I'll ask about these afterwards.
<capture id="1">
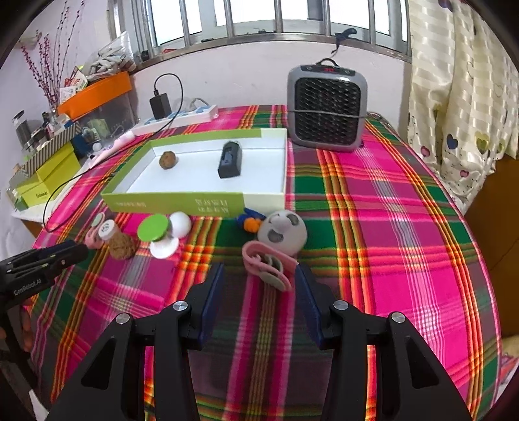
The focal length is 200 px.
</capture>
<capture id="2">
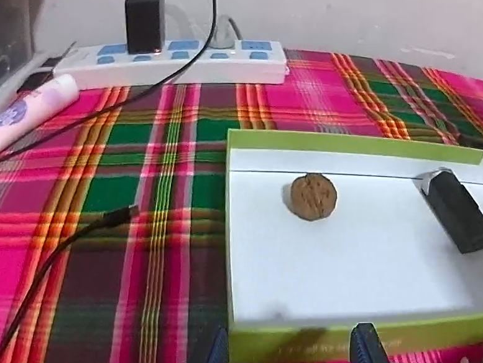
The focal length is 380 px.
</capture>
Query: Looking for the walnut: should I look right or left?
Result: right
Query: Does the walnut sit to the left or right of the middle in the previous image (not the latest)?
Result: left
